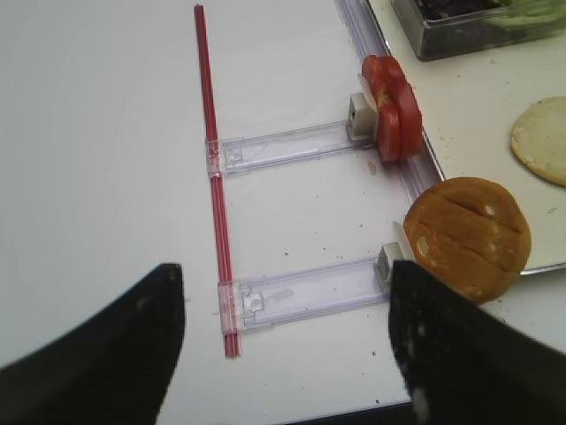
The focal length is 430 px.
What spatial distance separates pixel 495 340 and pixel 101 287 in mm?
330

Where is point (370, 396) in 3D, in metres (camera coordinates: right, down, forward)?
(0.058, 0.136, 0.292)

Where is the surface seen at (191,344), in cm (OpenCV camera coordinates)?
(-6.8, 11.2, 31.8)

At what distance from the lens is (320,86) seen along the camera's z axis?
0.435m

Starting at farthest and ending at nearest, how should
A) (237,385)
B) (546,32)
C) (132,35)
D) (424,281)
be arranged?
(132,35) → (546,32) → (237,385) → (424,281)

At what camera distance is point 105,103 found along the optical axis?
0.448 meters

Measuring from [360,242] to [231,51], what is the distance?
25.7 centimetres

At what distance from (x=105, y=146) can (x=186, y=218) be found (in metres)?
0.120

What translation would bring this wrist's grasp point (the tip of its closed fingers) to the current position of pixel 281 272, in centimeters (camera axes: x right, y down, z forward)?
(-0.3, 3.5, 21.9)

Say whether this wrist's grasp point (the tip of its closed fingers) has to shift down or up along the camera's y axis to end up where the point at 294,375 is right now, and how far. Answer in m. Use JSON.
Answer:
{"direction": "down", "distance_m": 0.099}

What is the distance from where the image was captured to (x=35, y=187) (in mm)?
402

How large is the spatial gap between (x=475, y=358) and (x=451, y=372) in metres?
0.012

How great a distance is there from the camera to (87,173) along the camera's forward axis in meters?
0.404

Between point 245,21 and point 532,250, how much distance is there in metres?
0.370

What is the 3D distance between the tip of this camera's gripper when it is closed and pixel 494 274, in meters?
0.197

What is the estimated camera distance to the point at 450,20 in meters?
0.403

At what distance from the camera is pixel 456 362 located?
0.079 metres

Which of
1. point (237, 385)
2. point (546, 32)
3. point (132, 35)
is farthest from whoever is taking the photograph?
point (132, 35)

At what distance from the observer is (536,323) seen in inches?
12.04

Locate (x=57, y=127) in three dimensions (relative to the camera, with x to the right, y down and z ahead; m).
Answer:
(-0.227, -0.065, 0.437)

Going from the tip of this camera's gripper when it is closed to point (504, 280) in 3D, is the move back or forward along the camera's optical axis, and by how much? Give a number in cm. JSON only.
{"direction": "forward", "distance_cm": 14.4}

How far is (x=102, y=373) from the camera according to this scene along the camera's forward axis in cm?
7.1

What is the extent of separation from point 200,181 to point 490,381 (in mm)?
342

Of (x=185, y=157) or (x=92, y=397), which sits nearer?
(x=92, y=397)

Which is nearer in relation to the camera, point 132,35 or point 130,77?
point 130,77

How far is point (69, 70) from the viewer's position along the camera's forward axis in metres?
0.478

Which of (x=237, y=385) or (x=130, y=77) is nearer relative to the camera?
(x=237, y=385)
